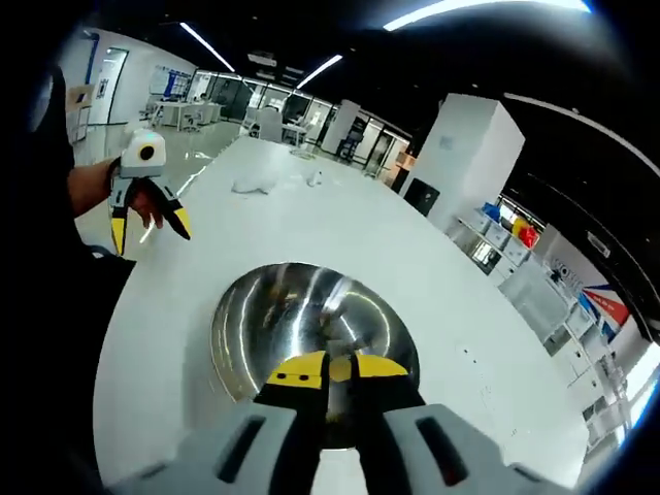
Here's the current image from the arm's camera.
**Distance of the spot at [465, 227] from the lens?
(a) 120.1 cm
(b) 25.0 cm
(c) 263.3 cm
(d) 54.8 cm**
c

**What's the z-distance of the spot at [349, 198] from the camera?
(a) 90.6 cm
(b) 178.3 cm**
a

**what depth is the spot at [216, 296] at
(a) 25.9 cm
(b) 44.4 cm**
a

